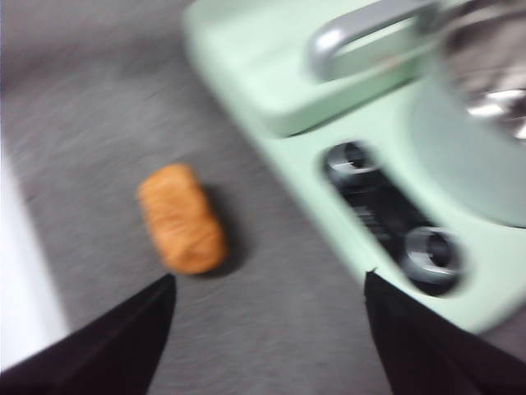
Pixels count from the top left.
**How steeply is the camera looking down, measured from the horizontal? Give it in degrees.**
About 60°.

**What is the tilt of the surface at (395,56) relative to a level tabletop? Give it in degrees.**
About 29°.

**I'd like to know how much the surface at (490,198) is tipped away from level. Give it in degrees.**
About 90°.

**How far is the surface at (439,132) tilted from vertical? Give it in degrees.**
About 2°.

